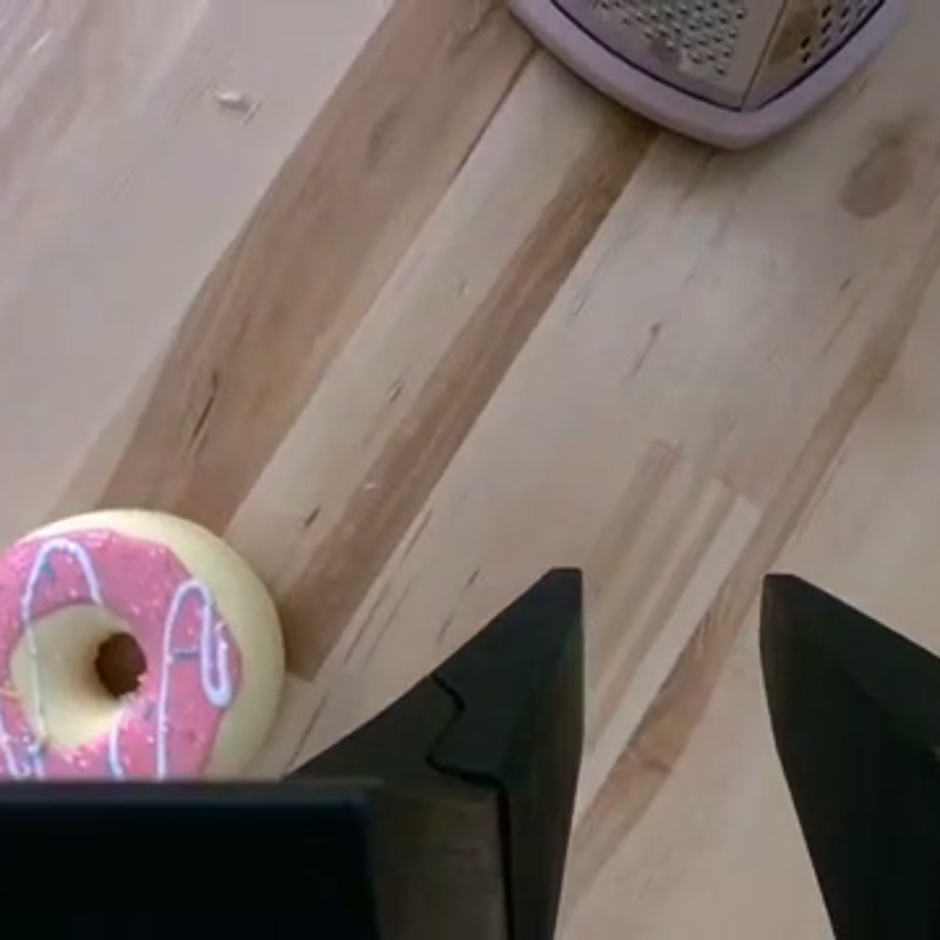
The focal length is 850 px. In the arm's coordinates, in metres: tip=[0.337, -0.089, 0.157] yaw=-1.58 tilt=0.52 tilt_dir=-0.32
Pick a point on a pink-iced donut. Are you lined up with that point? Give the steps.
Pink-iced donut: pixel (113, 656)
Spot straight below the gripper: (545, 613)
Offset right in the image ≈ -0.124 m
Offset up in the image ≈ -0.012 m
Image right, in the arm's axes = (cos(yaw), sin(yaw)) = (cos(-1.58), sin(-1.58)) = (-0.009, -1.000)
Image up, in the arm's axes = (-sin(yaw), cos(yaw)) = (1.000, -0.009)
Move = offset right * image right + offset up * image up = -0.124 * (-0.009, -1.000) + (-0.012) * (1.000, -0.009) = (-0.011, 0.124) m
Target = tip + move = (0.337, -0.089) + (-0.011, 0.124) = (0.326, 0.035) m
Length of the move = sqrt((-0.011)^2 + 0.124^2) = 0.124 m
Lined up (within 0.02 m)? 0.124 >= 0.02, so no
